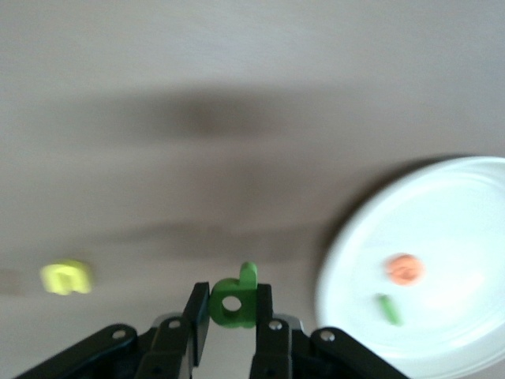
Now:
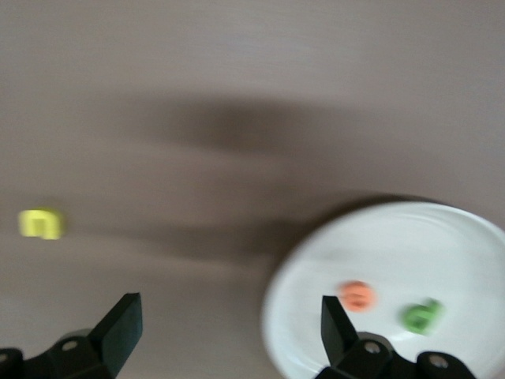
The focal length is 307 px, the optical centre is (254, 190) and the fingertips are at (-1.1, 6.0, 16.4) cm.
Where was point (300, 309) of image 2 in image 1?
[351, 295]
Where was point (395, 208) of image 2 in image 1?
[436, 170]
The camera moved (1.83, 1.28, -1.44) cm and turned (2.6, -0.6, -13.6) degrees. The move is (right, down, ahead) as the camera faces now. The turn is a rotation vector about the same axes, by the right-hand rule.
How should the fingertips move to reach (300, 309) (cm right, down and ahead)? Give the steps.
Match in image 1: (351, 295)
Lens distortion: small
With the camera's turn undone = (351, 295) rotated by (-2.6, 0.6, 13.6) degrees = (327, 332)
Disparity in x = 327 − 300 = 27 px
Pixels from centre = 327 − 254 = 73 px
Depth = (focal length × move right − pixels from centre × move ahead) / disparity = (307 × 1.83 − 73 × (-1.44)) / 27 = (561.81 − (-105.12)) / 27 = 666.93 / 27 = 24.7 cm
Right of the camera = (x − centre x) × depth / focal length = (300 − 254) × 24.7 / 307 = 3.7 cm
Down from the camera = (y − centre y) × depth / focal length = (309 − 190) × 24.7 / 307 = 9.6 cm
Offset = (right, down, depth) − fingertips = (3.7, 9.6, 24.7) − (-1.1, 6.0, 16.4) = (4.8, 3.6, 8.3) cm
Between the fingers? no
